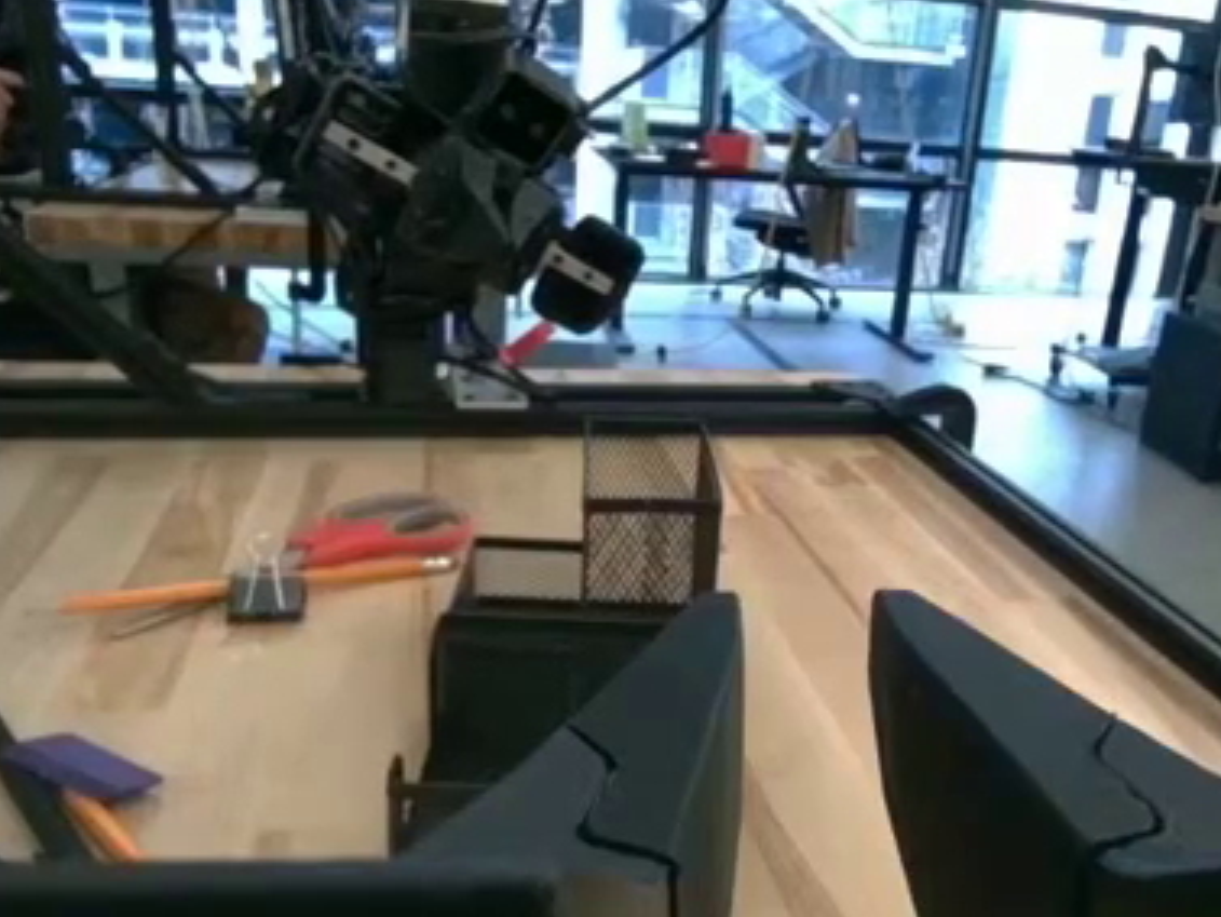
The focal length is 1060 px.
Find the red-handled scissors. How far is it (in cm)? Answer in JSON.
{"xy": [396, 523], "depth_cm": 59.0}
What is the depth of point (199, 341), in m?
1.620
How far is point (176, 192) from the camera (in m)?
1.628
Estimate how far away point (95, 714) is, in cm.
40.5
